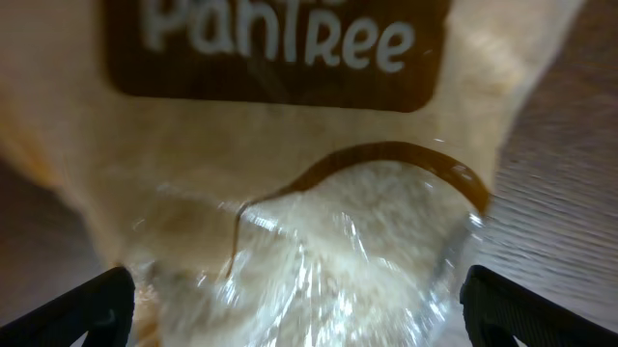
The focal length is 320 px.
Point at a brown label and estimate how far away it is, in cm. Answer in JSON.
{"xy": [335, 53], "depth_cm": 9.0}
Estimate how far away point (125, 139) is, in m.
0.099
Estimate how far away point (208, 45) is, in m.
0.090
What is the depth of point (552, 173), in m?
0.101
